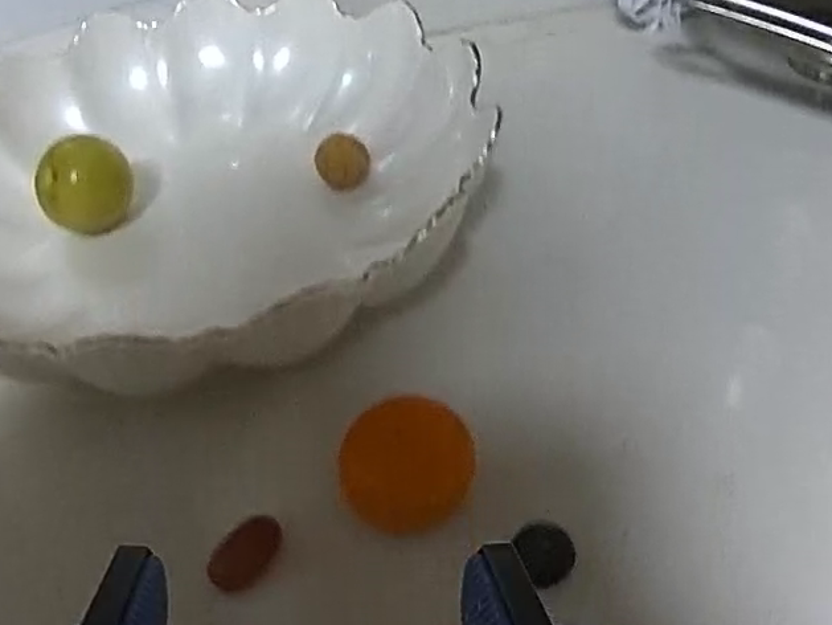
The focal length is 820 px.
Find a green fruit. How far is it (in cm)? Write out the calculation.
Pixel: (81, 184)
Endpoints: (85, 134), (85, 236)
Span in pixels = 236 - 134 = 102 px
Physical span ~ 4.9 cm
Distance from the camera = focal length * physical span / span in pixels = 820 * 4.9 / 102 = 39.4 cm
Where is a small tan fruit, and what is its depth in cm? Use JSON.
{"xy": [343, 160], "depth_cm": 38.3}
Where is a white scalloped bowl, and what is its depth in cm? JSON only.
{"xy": [171, 350], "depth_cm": 25.7}
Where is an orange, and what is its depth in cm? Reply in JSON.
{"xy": [405, 465], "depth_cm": 25.6}
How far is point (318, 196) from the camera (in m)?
0.392
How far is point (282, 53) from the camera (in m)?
0.435
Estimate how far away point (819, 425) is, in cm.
27.5
